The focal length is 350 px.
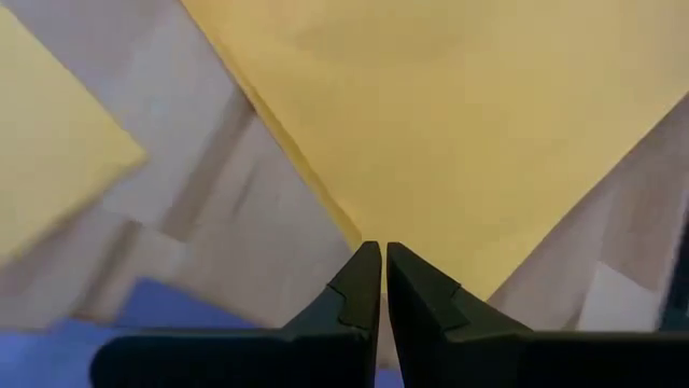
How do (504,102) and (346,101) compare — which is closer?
(346,101)

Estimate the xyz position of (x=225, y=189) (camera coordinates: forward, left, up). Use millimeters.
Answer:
(125, 44, 3)

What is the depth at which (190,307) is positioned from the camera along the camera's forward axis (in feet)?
0.392

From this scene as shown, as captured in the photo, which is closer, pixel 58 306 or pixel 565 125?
pixel 58 306

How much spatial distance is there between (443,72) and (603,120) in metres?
0.095

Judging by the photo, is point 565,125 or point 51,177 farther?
point 565,125

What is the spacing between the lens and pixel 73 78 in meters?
0.114

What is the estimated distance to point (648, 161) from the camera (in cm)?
18.7

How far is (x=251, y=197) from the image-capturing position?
0.128 metres

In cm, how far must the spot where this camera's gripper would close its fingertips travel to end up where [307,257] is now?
3.4

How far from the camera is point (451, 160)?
0.151m

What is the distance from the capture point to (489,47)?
0.159 metres

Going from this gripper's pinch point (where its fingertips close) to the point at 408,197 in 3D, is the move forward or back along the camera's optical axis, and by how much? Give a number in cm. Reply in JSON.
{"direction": "forward", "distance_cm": 3.6}

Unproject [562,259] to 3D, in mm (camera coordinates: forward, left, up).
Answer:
(168, -105, -30)

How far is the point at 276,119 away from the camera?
13.2cm

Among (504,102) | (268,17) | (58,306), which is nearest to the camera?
(58,306)

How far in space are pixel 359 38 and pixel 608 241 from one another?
0.160 meters

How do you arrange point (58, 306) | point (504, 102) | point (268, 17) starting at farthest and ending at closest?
point (504, 102), point (268, 17), point (58, 306)

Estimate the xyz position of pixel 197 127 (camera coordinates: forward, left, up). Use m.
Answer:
(0.124, 0.053, 0.025)

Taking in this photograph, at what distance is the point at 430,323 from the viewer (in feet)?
0.210

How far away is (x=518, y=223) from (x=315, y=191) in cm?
9.6

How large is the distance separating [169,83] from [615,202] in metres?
0.215

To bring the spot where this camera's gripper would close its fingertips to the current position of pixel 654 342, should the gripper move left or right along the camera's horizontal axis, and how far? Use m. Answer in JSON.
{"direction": "right", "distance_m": 0.020}

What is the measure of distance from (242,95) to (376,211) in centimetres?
6.8

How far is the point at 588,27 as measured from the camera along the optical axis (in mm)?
178

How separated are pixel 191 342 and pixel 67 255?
0.347 ft

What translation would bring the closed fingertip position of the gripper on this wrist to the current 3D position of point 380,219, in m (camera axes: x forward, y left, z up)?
(0.032, -0.003, 0.010)
